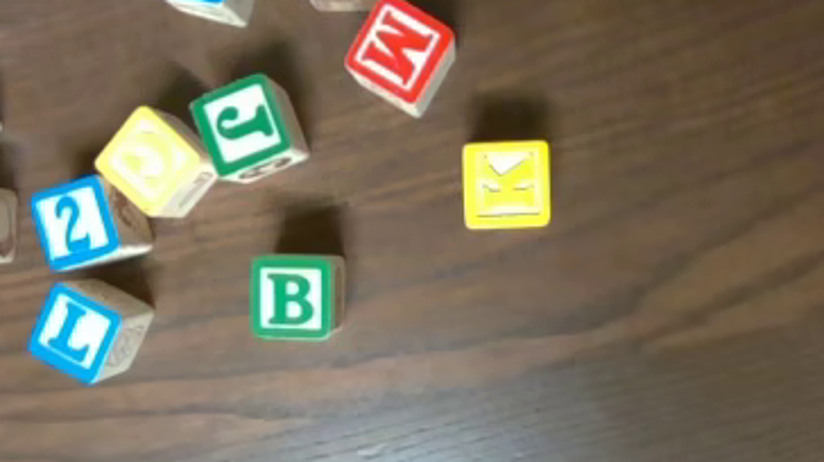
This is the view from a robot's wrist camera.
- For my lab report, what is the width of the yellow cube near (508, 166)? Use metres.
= 0.030
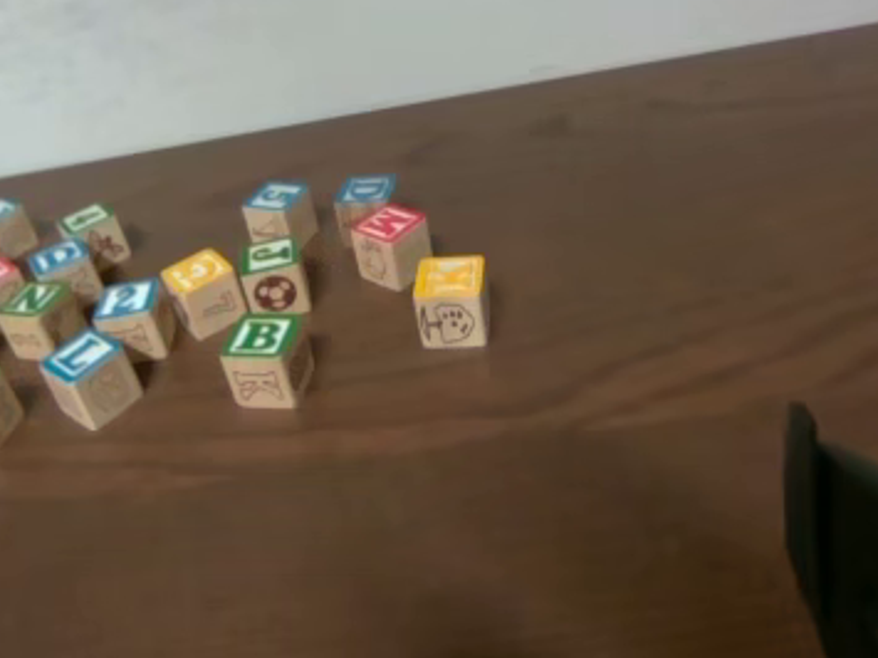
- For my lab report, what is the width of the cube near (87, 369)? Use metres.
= 0.035
